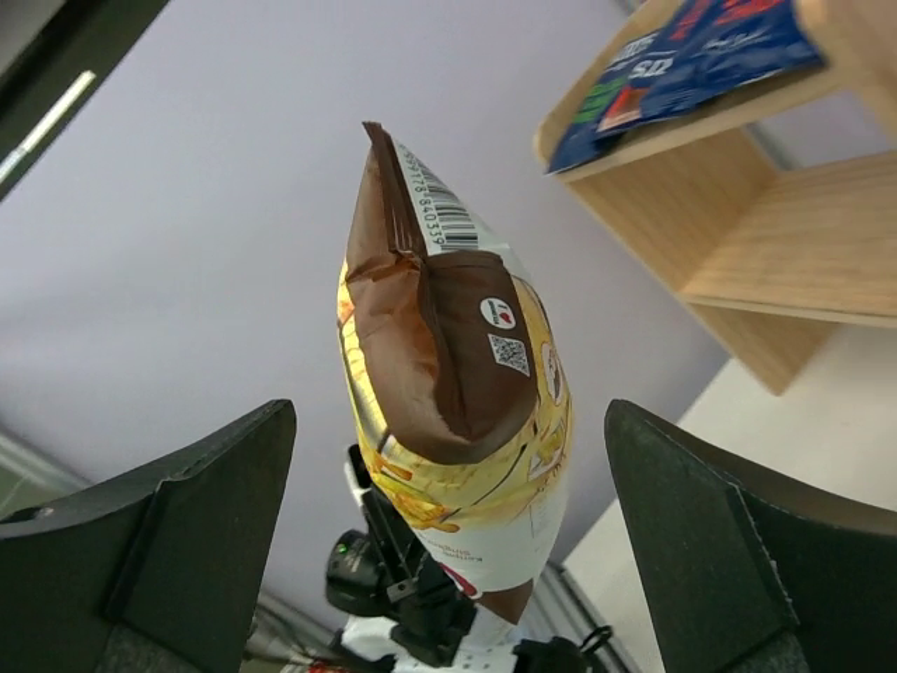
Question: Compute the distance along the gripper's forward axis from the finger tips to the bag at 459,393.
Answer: 24 mm in the pointing direction.

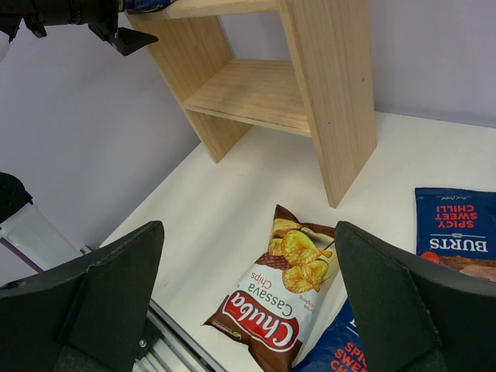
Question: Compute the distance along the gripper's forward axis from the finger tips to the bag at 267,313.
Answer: 80 mm in the pointing direction.

